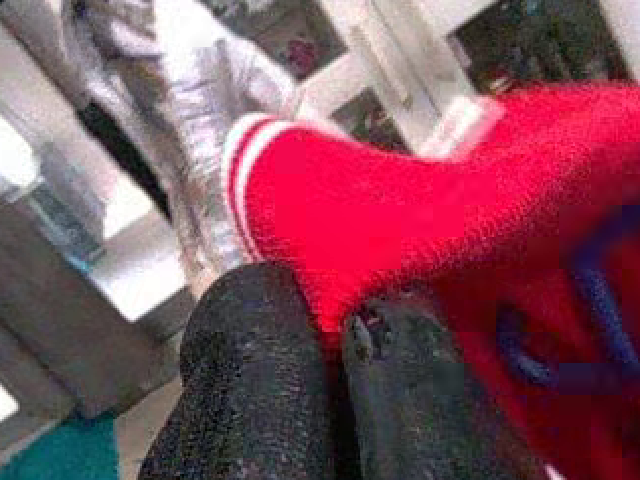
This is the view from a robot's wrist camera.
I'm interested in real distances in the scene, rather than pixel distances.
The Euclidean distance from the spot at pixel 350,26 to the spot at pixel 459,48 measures 17 cm.
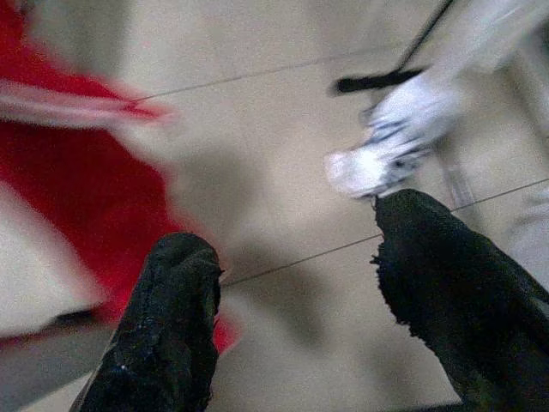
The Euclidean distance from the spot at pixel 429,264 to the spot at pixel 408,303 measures 1 cm.
